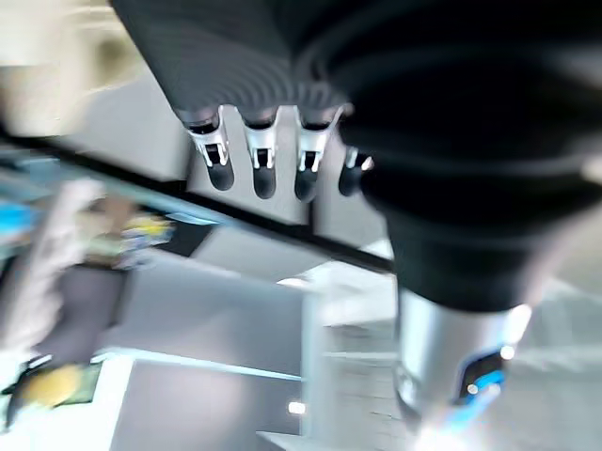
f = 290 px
Identify the one closer to the camera: point (421, 229) or point (256, 134). Answer in JSON.
Answer:
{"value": "point (421, 229)"}
Judge whether point (148, 138) lies more than 80 centimetres away from the camera. Answer in JSON.
Answer:
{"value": false}
Estimate how far point (138, 35) lies from point (404, 339) in the physical scene. Measure in cm. Answer in JSON.
Answer:
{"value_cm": 14.5}
Relative to the camera, is point (404, 339) nearer than point (84, 124)? Answer in JSON.
Answer:
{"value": true}
Does the gap between the lens and point (245, 91) exceed 10 centimetres? Answer in JSON.
Answer:
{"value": false}
Estimate the distance that separates point (256, 134) and point (245, 91). Measure in cm. Answer in JSON.
Answer:
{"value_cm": 8.5}
Kindly provide the distance between point (84, 124) and point (421, 229). Measure in cm. Answer in JSON.
Answer:
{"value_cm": 34.3}
How far does the camera sit from point (138, 35) in cm? Answer in JSON.
Answer:
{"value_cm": 6.1}
